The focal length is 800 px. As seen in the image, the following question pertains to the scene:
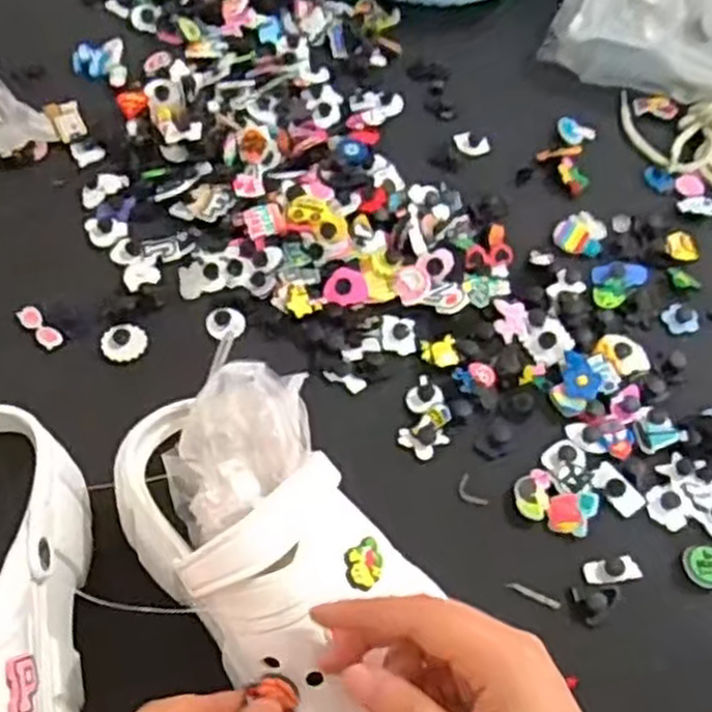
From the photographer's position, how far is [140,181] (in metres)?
0.611

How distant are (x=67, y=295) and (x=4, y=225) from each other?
86mm

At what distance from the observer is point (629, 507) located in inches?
18.82

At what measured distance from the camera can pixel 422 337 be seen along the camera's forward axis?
544mm

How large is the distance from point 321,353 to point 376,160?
18.4cm

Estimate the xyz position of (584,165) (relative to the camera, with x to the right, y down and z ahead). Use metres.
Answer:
(0.168, -0.133, 0.647)

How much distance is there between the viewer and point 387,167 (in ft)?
2.078

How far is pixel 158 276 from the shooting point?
0.557 metres

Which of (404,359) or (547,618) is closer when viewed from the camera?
(547,618)

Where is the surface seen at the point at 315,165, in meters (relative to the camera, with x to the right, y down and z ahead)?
(-0.032, -0.132, 0.625)

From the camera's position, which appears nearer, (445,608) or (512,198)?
(445,608)

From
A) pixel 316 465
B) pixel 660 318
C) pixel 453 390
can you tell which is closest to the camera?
pixel 316 465

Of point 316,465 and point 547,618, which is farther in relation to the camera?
point 547,618

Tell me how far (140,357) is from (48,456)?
0.476 ft

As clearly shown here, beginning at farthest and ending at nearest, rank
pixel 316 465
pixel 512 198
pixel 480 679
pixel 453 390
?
pixel 512 198 → pixel 453 390 → pixel 316 465 → pixel 480 679

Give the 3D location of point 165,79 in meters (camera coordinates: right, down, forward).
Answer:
(-0.148, -0.203, 0.661)

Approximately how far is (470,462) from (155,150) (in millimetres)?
332

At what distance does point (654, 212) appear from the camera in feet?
2.050

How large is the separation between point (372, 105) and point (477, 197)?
0.392ft

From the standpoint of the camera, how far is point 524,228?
0.609 meters

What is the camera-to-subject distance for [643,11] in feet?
2.280

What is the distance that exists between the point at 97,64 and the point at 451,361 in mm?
385

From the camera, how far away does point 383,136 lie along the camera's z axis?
662 millimetres
